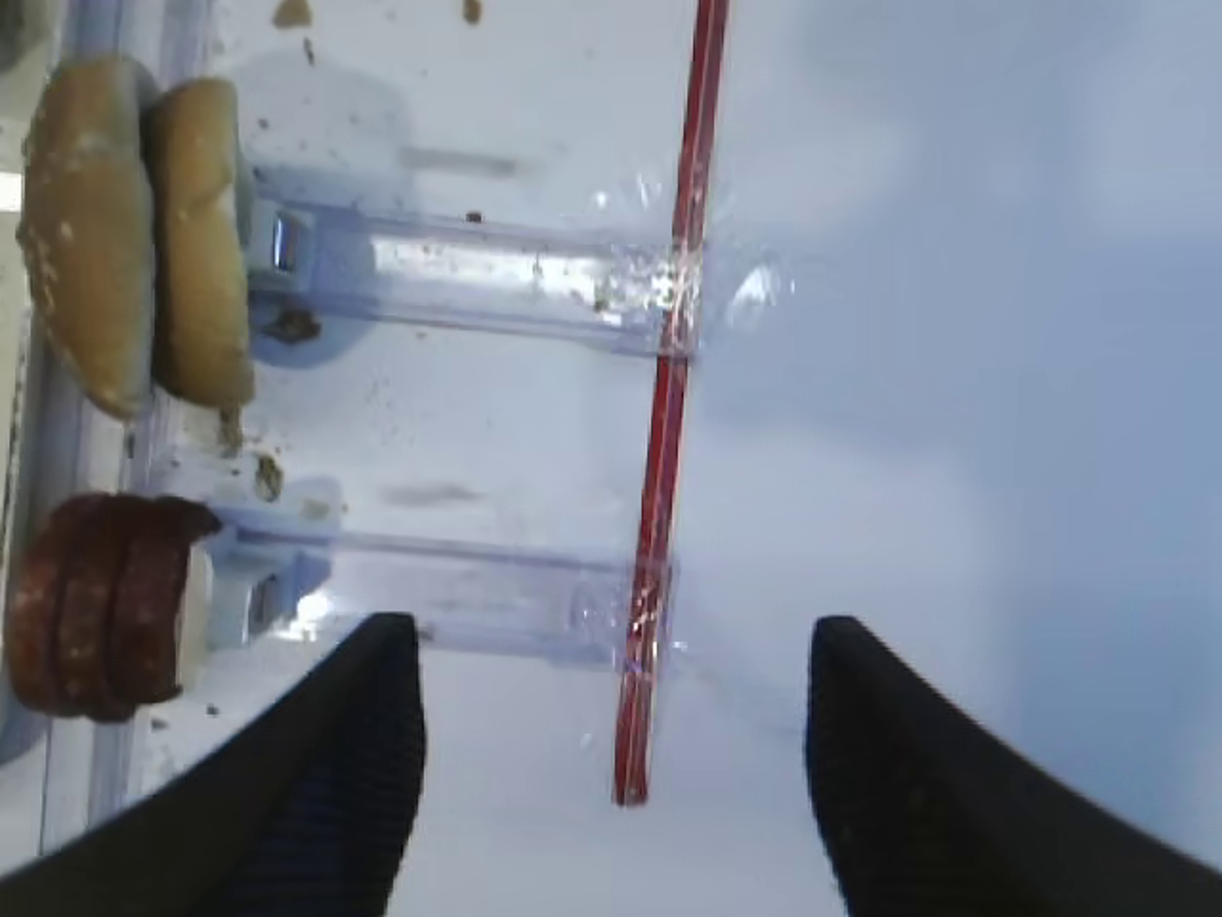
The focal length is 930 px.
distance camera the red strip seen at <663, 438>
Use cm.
approx. 31.1 centimeters
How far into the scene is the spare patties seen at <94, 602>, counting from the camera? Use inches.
approx. 9.5 inches
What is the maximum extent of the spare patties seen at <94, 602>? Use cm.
approx. 6.0 centimeters
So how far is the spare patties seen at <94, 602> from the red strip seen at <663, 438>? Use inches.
approx. 6.7 inches
